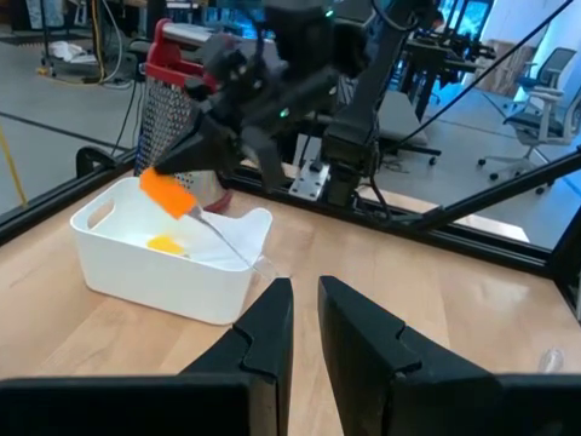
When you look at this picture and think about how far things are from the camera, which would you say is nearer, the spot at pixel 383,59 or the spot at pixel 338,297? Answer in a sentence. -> Looking at the spot at pixel 383,59 and the spot at pixel 338,297, what sits nearer the lens is the spot at pixel 338,297.
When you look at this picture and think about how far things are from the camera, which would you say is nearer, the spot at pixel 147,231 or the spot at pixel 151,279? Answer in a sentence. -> Looking at the spot at pixel 147,231 and the spot at pixel 151,279, what sits nearer the lens is the spot at pixel 151,279.
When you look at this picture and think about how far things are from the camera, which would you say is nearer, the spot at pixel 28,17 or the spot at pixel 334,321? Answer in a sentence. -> Looking at the spot at pixel 28,17 and the spot at pixel 334,321, what sits nearer the lens is the spot at pixel 334,321.
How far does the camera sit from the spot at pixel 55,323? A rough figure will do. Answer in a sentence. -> In this image, the depth of the spot at pixel 55,323 is roughly 36 centimetres.
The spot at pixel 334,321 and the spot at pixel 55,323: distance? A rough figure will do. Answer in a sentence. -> The direct distance between the spot at pixel 334,321 and the spot at pixel 55,323 works out to 38 centimetres.
